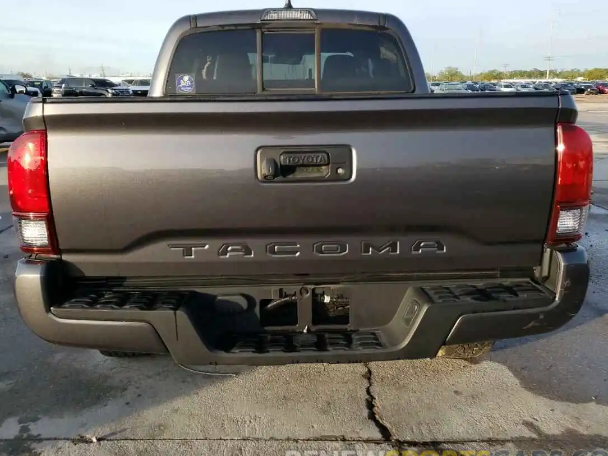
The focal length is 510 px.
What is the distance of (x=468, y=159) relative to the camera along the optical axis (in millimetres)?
2161

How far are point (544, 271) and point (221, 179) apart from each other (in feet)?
4.92

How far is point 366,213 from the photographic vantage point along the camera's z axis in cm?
218

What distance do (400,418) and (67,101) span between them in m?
2.21

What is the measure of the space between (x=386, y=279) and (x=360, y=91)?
155cm

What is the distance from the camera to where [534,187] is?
2194 mm

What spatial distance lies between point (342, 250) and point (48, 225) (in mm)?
1254

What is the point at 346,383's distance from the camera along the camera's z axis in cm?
306

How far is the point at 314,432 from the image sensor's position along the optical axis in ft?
8.59

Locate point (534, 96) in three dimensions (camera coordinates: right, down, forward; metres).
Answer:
(0.96, -0.55, 2.16)

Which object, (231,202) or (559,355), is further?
(559,355)

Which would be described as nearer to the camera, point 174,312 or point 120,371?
point 174,312

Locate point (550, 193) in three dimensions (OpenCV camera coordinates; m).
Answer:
(1.05, -0.15, 2.21)

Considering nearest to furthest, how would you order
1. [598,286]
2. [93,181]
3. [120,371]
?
1. [93,181]
2. [120,371]
3. [598,286]

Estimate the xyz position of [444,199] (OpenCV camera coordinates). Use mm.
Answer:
(594, -121, 2185)

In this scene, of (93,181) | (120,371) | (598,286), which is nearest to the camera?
(93,181)

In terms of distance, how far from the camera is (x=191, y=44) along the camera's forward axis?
3.48 metres

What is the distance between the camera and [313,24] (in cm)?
333

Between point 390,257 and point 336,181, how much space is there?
0.42 m

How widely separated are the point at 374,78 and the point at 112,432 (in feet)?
8.74

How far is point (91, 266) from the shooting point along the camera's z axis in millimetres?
2237

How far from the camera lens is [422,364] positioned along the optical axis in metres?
3.30

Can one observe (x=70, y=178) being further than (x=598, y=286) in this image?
No
